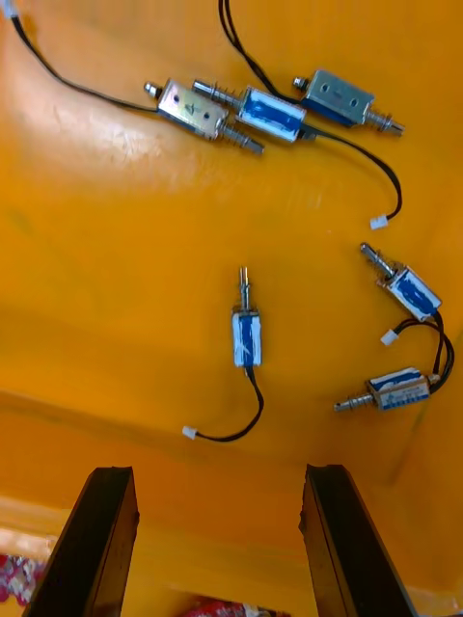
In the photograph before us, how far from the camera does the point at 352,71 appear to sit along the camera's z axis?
7.12 inches

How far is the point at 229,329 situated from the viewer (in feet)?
0.70

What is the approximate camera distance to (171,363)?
21.7 cm

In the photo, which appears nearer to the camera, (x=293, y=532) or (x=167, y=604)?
(x=293, y=532)

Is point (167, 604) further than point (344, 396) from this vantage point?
Yes

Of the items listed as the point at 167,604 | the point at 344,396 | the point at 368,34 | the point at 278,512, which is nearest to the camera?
the point at 368,34

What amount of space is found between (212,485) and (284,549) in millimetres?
47

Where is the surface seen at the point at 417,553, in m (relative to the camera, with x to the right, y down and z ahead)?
(0.103, 0.135, 0.198)

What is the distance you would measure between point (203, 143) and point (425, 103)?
112 millimetres

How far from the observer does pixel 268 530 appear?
0.18 m

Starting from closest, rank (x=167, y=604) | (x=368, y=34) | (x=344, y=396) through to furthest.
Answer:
(x=368, y=34), (x=344, y=396), (x=167, y=604)

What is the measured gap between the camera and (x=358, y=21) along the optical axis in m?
0.18

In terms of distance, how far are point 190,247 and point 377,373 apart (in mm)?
131

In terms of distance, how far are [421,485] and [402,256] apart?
132 millimetres

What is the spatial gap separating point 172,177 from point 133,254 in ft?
0.15

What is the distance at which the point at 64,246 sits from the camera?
19.8 centimetres

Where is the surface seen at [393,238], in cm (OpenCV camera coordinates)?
(9.1, -3.2, 20.2)

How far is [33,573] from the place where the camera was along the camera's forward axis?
0.23 meters

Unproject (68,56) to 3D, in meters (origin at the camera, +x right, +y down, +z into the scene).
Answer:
(-0.072, -0.113, 0.175)

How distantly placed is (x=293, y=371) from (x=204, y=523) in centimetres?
9.1

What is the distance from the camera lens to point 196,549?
17.1cm

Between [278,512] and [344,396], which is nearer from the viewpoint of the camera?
[278,512]

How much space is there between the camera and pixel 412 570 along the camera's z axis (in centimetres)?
18.8
